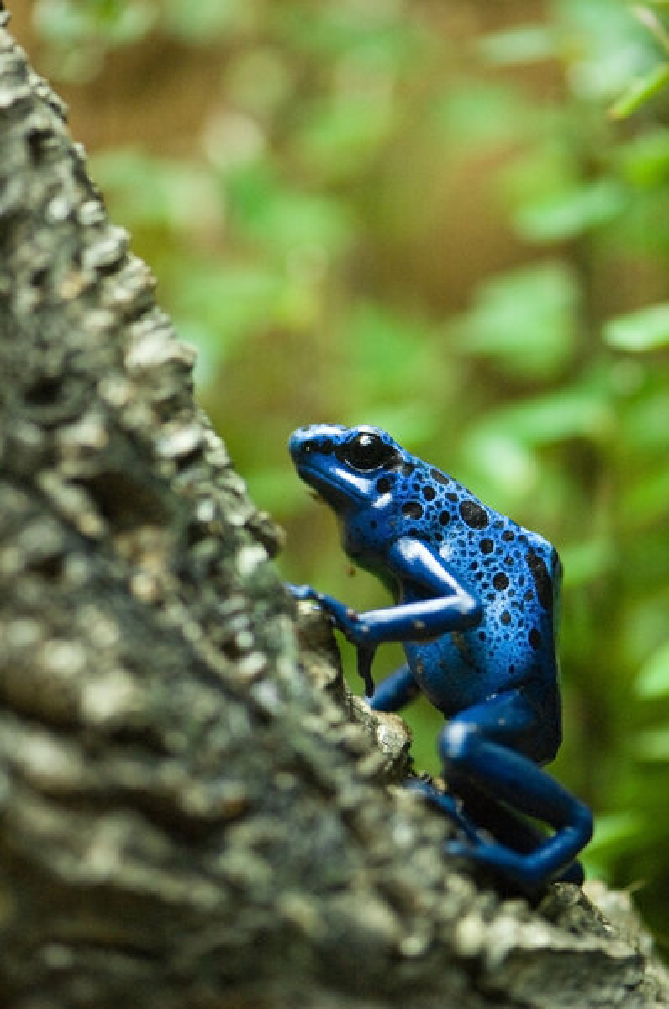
Query: Which one's nearer, the blue poison dart frog or the green leaf at (523, 320)?
Result: the blue poison dart frog
Query: How far does the surface at (532, 660) lie from the point of view of this shot? No need to be exact.
Result: 149 mm
Query: The surface at (478, 735) is it farther from camera than the surface at (227, 108)? Return a boolean.
Result: false
Query: What's the distance from my viewpoint to the surface at (535, 730)? No need to be exact.
Result: 147 mm
